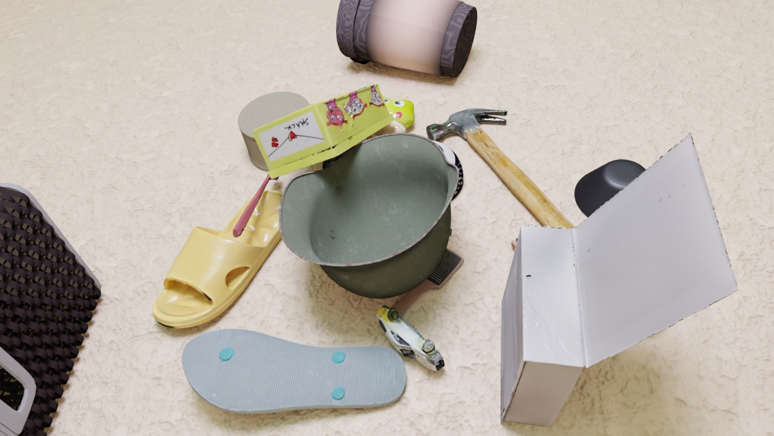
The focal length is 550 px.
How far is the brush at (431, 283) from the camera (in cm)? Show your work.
Edge pixels: (458, 254), (399, 315)
True size parallel to the image plane ≈ 11.6 cm
Apparent size = sqrt((458 - 399)^2 + (315 - 254)^2) = 85 px
Distance = focal length * true size / apparent size = 550 * 11.6 / 85 = 75.1 cm
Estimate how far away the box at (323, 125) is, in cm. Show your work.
Edge pixels: (262, 154), (386, 105)
True size parallel to the image plane ≈ 20.3 cm
Apparent size = sqrt((386 - 262)^2 + (154 - 105)^2) = 133 px
Distance = focal length * true size / apparent size = 550 * 20.3 / 133 = 83.9 cm
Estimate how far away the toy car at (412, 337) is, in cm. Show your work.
Edge pixels: (377, 311), (442, 367)
True size parallel to the image plane ≈ 10.6 cm
Apparent size = sqrt((442 - 377)^2 + (367 - 311)^2) = 86 px
Distance = focal length * true size / apparent size = 550 * 10.6 / 86 = 67.8 cm
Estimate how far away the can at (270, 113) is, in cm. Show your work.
Edge pixels: (300, 94), (255, 166)
True size parallel to the image plane ≈ 14.5 cm
Apparent size = sqrt((300 - 255)^2 + (166 - 94)^2) = 85 px
Distance = focal length * true size / apparent size = 550 * 14.5 / 85 = 93.8 cm
